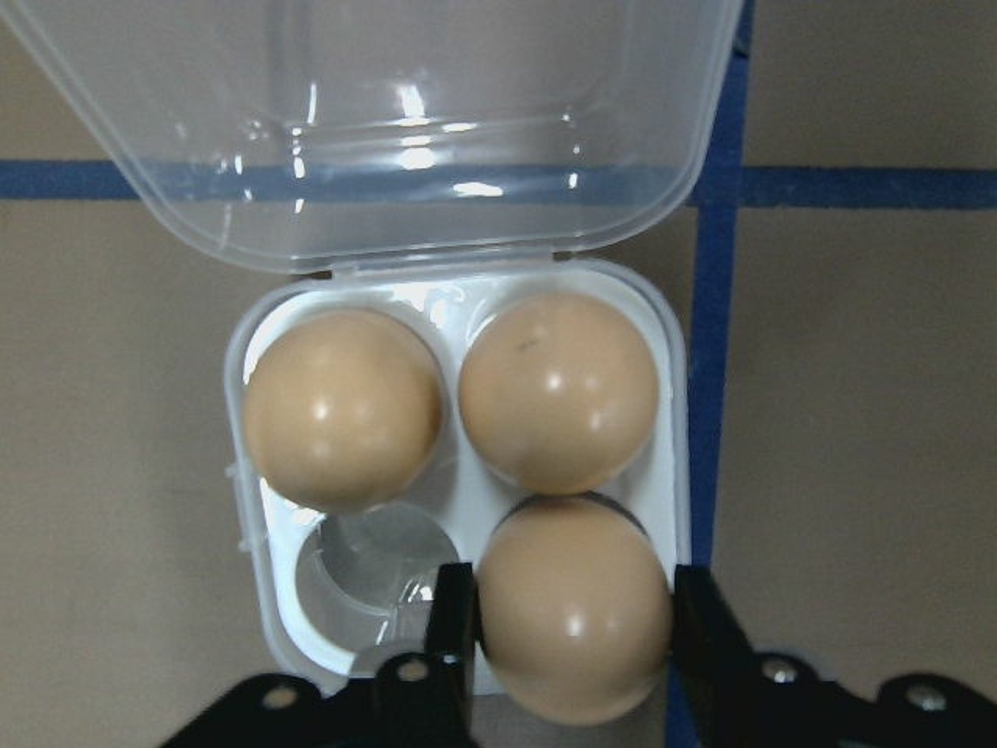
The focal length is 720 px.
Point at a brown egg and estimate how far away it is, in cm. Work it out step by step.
Position in the image: (572, 583)
Endpoints: (481, 619), (670, 601)
Span in pixels = √((670 - 481)² + (619 - 601)²) = 190 px
Actual span ≈ 3.8 cm
Depth = focal length · actual span / span in pixels = 720 · 3.8 / 190 = 14.4 cm
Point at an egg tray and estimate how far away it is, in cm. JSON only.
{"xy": [444, 304], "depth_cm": 15.3}
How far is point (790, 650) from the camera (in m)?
0.206
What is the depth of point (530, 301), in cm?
14.3
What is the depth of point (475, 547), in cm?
17.0
